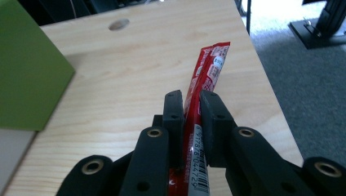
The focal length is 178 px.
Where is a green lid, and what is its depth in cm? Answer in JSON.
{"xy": [28, 77], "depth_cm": 22.2}
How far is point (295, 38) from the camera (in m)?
1.114
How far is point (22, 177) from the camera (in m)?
0.197
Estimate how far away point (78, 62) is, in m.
0.333
